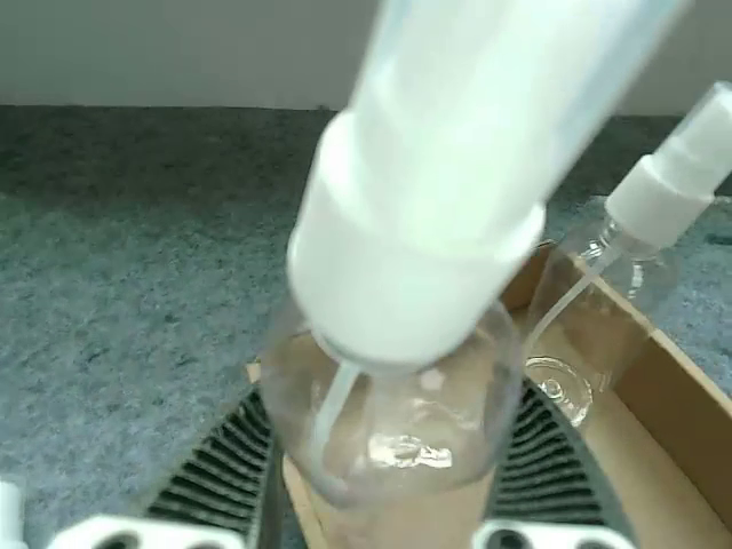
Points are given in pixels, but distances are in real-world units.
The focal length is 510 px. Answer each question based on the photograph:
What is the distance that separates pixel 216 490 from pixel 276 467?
0.56 inches

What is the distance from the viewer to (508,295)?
0.25 meters

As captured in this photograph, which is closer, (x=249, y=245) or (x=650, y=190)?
(x=650, y=190)

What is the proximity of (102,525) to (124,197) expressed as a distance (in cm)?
28.3

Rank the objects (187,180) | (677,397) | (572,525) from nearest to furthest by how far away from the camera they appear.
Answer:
(572,525) < (677,397) < (187,180)

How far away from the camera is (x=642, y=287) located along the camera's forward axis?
0.519ft

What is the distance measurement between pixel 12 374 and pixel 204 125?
0.20 m

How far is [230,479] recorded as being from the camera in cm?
8.5

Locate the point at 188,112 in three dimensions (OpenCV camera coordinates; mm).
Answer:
(-137, -116, 371)

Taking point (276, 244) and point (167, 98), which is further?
point (167, 98)

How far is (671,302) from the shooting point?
269mm

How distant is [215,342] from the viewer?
9.76 inches

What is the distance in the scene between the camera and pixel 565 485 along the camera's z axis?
86 mm

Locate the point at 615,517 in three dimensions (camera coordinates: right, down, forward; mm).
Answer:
(36, 37, 80)

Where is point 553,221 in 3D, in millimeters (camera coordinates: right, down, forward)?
(103, -32, 306)

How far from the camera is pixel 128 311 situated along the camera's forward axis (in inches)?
10.18

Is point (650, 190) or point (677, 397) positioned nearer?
point (650, 190)

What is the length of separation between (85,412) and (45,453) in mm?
21

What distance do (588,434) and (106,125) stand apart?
1.165ft

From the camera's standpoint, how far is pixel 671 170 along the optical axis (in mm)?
136

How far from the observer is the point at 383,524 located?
0.632 feet

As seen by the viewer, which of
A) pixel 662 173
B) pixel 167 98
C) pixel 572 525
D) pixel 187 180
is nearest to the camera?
pixel 572 525

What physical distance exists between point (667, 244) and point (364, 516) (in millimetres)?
140
